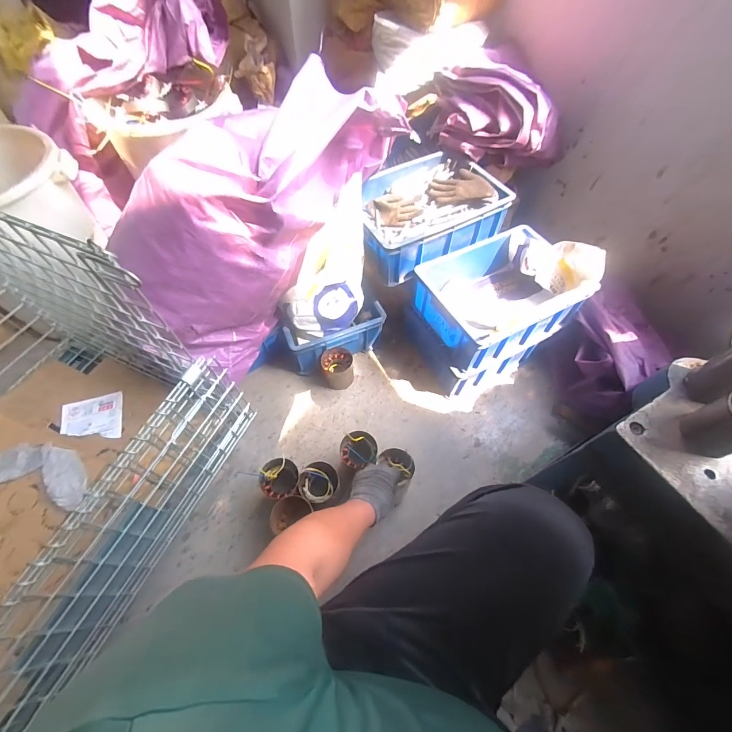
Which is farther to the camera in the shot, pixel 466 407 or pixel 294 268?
pixel 466 407

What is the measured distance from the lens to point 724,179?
0.87 m

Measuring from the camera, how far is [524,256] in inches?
39.86

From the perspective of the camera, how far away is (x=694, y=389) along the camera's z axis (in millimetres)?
557

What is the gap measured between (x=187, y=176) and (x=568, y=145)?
1154 millimetres

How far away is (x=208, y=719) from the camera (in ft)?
0.51

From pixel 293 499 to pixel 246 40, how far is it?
1601 mm

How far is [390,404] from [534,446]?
0.42 meters

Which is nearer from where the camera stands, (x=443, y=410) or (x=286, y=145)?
(x=286, y=145)

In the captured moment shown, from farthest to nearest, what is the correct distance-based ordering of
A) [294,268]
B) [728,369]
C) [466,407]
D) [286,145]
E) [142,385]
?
[466,407]
[142,385]
[294,268]
[286,145]
[728,369]

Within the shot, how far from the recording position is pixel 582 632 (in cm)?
71.3

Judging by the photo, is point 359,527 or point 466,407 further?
point 466,407

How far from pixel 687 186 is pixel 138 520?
4.961 ft

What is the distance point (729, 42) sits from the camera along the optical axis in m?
0.77

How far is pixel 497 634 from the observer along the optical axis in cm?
40.9

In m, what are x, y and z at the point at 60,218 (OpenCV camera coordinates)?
(-0.764, -0.370, 0.869)

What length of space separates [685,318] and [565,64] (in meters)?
0.84

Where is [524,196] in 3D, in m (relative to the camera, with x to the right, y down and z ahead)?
(0.590, -0.631, 1.294)

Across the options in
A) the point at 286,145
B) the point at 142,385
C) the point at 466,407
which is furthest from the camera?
the point at 466,407

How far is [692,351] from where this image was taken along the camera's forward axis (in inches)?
41.15

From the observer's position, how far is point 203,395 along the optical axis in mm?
675

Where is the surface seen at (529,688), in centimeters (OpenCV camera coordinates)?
(33.1, 65.2, 70.2)

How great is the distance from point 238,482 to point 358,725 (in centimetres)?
78.4
